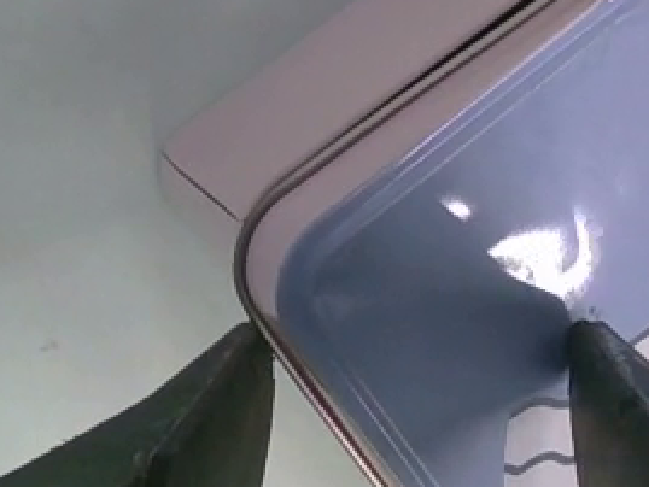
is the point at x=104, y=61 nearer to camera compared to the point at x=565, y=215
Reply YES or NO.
NO
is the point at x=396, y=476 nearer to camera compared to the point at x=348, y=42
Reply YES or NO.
YES
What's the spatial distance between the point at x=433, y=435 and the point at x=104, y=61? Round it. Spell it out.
Eight centimetres
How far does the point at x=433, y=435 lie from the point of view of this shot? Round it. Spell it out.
Thirteen centimetres
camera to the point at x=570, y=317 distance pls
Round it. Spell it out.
Fourteen centimetres
